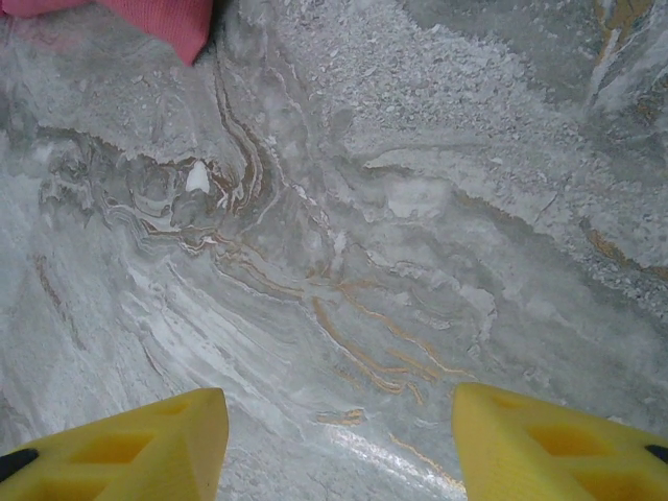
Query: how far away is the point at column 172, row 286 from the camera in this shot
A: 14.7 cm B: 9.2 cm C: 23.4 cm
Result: C
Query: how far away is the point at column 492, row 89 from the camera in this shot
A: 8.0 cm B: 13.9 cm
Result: B
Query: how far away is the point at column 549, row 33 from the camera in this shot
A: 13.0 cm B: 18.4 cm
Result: A
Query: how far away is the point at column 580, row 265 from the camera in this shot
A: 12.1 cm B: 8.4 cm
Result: A
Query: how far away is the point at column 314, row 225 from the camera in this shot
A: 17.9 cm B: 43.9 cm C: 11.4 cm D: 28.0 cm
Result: A
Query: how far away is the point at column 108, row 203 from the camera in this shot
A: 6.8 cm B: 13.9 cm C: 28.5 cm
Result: C
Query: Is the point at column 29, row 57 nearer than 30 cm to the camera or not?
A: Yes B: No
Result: B
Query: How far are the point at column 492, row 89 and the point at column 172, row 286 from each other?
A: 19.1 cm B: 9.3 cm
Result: A
